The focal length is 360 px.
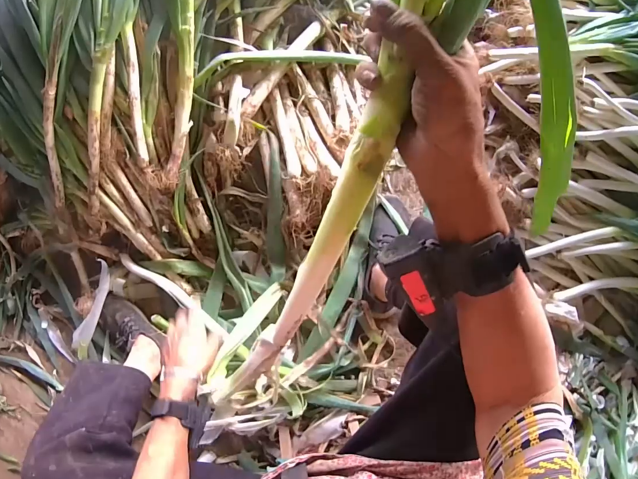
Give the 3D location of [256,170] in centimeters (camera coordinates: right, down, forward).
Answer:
(-12.4, -14.0, 70.2)

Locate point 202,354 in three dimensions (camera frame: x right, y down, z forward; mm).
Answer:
(-146, 148, 421)

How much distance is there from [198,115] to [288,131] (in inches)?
7.30

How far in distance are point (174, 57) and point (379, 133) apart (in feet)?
1.71

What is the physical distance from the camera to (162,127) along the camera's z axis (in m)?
0.60

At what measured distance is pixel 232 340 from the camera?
1.970ft

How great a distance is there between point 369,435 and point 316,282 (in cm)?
19.2

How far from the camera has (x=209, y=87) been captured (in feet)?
2.04

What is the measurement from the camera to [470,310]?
0.786ft

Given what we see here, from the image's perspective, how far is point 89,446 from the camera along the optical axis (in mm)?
337

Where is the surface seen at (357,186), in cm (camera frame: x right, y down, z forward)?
(2.7, -3.6, 24.3)

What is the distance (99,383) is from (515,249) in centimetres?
61.2

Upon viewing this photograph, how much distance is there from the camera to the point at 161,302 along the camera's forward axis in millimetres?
720

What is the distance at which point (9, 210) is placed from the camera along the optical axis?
673mm

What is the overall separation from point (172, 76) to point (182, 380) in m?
0.53

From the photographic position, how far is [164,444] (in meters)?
0.32

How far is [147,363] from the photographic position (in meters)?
0.60
